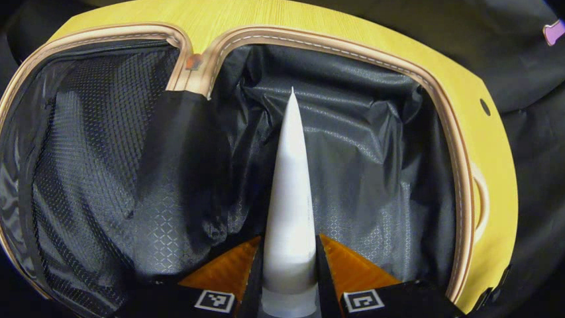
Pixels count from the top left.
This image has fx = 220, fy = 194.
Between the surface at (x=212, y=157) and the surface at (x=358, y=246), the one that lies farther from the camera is the surface at (x=358, y=246).
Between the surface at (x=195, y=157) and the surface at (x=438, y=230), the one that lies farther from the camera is the surface at (x=438, y=230).
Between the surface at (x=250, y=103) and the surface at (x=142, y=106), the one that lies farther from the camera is the surface at (x=250, y=103).
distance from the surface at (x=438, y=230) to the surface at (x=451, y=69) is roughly 424 mm
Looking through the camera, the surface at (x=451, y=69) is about 316 mm away.
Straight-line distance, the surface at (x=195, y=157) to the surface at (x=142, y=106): 61 mm.
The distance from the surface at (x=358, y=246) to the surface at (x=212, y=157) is 143 mm.
